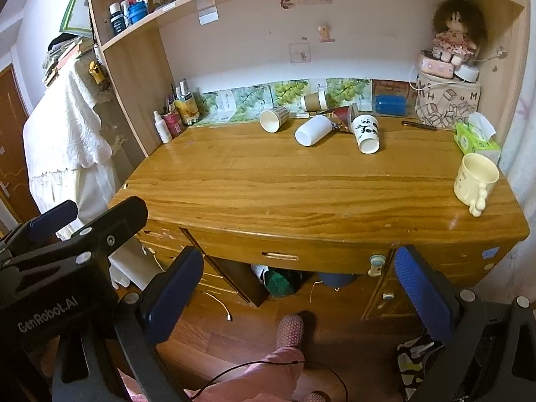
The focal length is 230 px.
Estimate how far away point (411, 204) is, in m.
0.419
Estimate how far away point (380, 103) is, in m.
0.665
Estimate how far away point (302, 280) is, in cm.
103.4
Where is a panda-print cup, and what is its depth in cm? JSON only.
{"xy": [366, 134], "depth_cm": 52.3}
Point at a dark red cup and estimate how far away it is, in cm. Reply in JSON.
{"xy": [343, 115], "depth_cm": 58.2}
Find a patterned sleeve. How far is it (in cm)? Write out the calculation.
Location: (273, 118)
Endpoints: (263, 128), (283, 106)
Apparent size = √((283 - 263)² + (128 - 106)²) = 30 px
True size ≈ 9.2 cm
Depth = focal length × true size / apparent size = 230 × 9.2 / 30 = 70.5 cm
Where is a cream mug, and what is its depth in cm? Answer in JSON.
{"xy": [475, 180], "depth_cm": 34.2}
